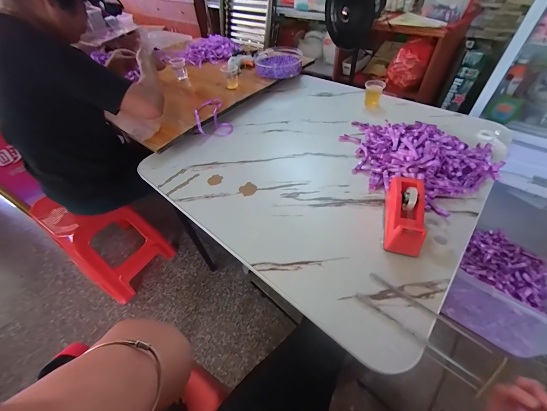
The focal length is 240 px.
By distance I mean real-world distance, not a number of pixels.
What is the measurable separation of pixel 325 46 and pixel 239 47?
3.646ft

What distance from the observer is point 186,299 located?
1.180 metres

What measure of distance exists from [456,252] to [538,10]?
134.3cm

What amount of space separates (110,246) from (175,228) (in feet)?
1.776

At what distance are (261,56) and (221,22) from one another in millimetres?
1690

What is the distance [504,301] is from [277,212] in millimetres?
701

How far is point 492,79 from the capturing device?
48.11 inches

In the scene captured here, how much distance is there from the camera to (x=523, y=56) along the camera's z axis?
129.5cm

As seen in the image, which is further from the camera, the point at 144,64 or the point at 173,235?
the point at 173,235

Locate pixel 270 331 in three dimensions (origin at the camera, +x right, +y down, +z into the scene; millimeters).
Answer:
(-15, 563, 1053)

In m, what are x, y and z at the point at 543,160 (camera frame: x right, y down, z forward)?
(1.519, -0.251, 1.325)

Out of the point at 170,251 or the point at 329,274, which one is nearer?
the point at 329,274

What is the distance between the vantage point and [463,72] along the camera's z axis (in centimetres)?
145.7

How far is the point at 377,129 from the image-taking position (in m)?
0.708

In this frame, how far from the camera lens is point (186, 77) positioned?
104.2 centimetres

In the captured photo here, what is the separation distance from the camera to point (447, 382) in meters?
0.853

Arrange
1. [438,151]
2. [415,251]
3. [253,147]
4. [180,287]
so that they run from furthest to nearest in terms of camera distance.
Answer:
[180,287] > [253,147] > [438,151] > [415,251]

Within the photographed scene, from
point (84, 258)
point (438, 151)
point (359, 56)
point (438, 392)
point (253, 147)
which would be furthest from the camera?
point (359, 56)

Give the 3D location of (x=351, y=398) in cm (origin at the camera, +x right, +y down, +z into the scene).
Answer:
(29.0, 71.6, 87.7)

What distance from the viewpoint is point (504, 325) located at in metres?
0.648

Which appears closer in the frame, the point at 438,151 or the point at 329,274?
the point at 329,274

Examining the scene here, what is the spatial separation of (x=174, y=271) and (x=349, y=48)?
5.066ft

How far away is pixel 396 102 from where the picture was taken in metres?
0.789
